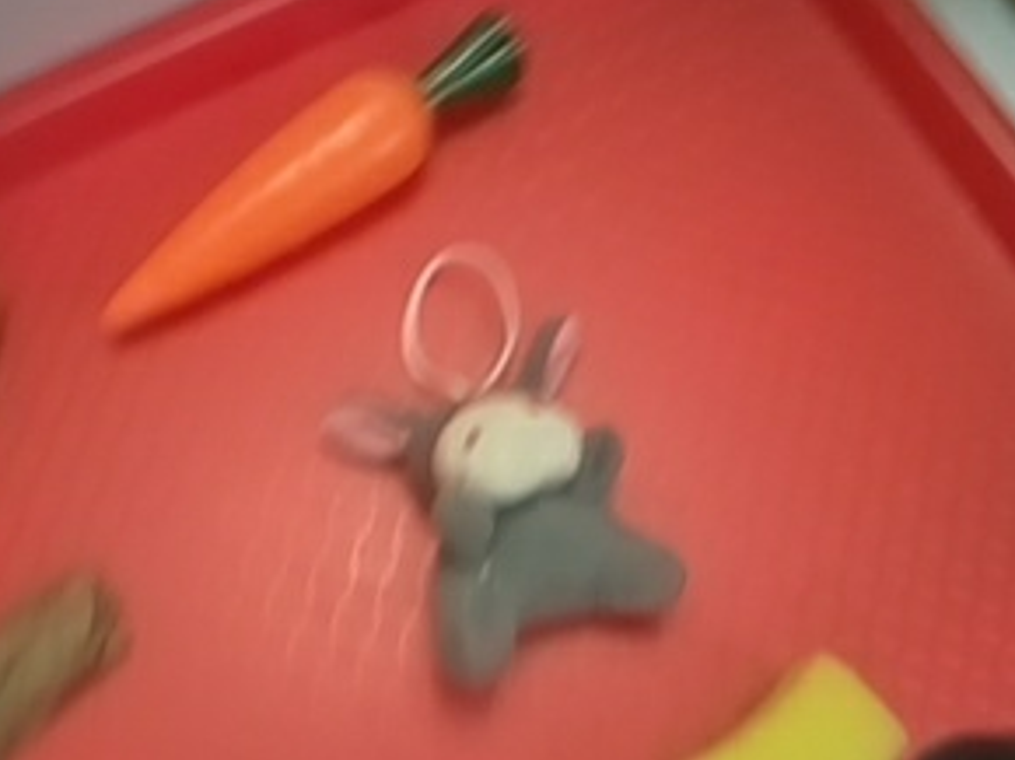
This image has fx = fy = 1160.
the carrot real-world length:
5.0 inches
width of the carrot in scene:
1.0 inches
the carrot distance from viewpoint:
11.2 inches
